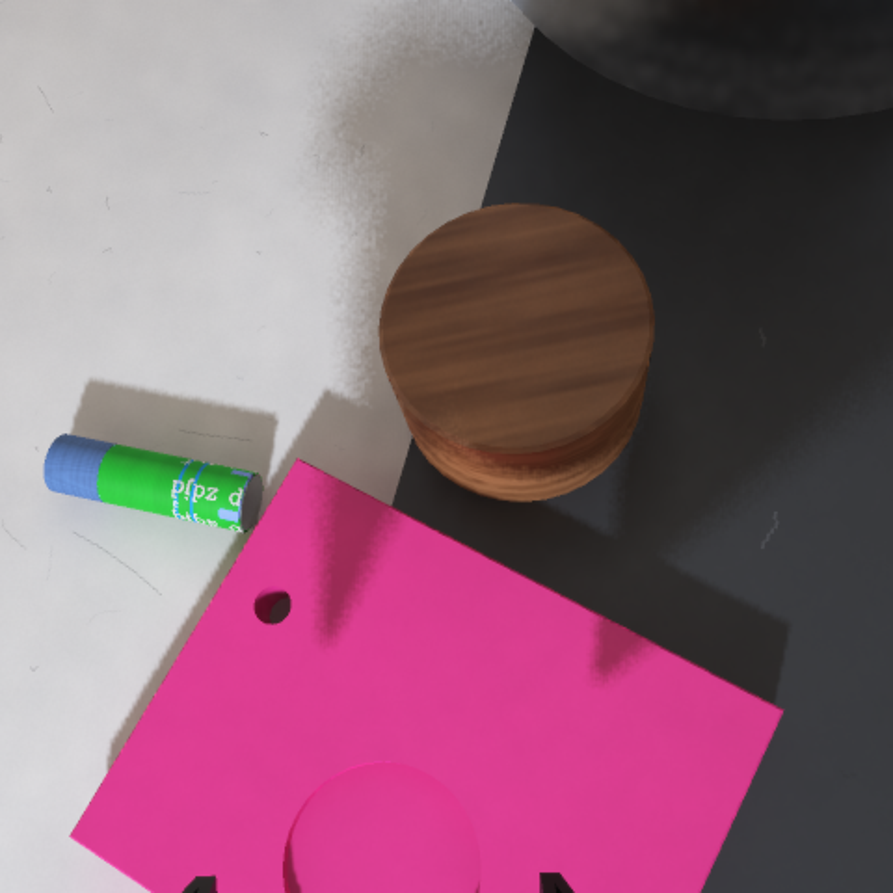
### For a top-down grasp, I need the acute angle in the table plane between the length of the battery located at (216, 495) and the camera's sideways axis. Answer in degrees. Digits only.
13

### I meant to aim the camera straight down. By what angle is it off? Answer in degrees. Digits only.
20

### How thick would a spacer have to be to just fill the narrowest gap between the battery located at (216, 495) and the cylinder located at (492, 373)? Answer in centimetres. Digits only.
3.6

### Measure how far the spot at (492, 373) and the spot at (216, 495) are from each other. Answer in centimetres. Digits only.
7.1

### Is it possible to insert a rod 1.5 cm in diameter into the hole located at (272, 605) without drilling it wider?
No.

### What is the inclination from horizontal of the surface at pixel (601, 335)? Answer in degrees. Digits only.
0

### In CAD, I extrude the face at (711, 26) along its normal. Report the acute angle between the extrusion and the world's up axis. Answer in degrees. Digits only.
77

